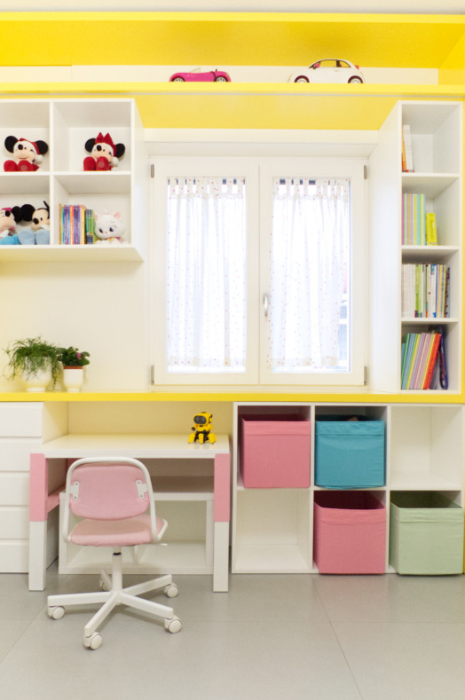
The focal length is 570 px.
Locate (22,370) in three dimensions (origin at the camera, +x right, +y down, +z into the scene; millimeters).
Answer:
(-1122, 110, 3013)

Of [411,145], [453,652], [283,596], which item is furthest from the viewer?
[411,145]

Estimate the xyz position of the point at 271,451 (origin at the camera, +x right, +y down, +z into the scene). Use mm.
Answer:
(192, 507, 2849)

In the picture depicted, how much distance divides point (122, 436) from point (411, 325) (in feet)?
5.60

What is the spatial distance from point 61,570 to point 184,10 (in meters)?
2.88

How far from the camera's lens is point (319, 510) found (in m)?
2.86

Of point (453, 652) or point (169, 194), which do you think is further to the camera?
point (169, 194)

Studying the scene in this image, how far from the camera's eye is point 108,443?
113 inches

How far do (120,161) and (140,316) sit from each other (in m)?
0.88

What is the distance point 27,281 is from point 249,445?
5.29 ft

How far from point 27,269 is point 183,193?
1.01 meters

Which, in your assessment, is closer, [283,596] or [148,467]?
[283,596]

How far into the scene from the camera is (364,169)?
11.1 feet

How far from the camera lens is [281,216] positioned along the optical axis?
335cm

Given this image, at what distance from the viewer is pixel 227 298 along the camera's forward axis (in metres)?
3.32

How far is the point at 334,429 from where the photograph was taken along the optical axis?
2873 mm

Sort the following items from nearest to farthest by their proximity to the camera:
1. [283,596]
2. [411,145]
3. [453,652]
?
[453,652] → [283,596] → [411,145]

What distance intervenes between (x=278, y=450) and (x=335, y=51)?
216 centimetres

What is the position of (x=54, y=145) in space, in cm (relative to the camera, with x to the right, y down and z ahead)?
(-92, -105, 292)

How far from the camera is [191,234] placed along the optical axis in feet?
10.9

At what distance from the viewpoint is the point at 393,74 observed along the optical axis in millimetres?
3329

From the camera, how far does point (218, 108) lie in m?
3.03

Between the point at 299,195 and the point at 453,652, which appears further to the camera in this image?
the point at 299,195
